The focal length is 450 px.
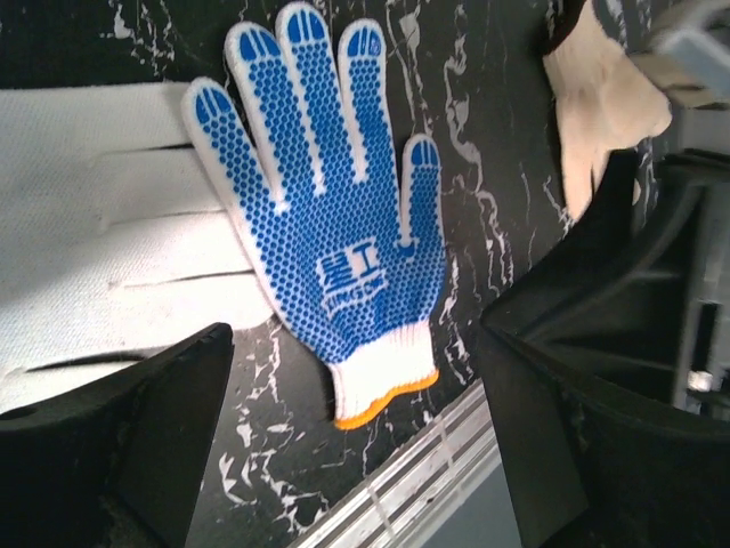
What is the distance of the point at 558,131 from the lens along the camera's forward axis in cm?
36.1

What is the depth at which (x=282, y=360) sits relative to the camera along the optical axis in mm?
243

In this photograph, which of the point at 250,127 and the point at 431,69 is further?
the point at 431,69

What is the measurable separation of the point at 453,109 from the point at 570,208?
16.8cm

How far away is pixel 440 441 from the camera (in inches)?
13.44

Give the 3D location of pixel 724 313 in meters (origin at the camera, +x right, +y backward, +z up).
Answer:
(0.141, -0.170, -0.014)

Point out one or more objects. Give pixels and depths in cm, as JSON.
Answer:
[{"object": "white glove", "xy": [91, 217], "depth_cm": 17.7}]

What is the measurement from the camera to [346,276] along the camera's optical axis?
9.75 inches

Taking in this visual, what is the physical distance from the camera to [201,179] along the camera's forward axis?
19.9 centimetres

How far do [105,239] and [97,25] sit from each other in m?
0.081

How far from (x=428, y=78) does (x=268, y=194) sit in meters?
0.130

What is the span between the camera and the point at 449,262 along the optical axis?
0.310 m

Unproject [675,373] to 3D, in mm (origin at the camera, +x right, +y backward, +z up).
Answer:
(127, -175, -38)

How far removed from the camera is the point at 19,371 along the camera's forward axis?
0.549ft

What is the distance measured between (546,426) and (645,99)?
1.348 feet

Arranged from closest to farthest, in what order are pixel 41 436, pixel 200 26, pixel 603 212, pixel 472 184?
pixel 41 436, pixel 200 26, pixel 603 212, pixel 472 184

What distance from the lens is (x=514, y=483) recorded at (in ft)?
0.378

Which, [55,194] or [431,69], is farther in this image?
[431,69]
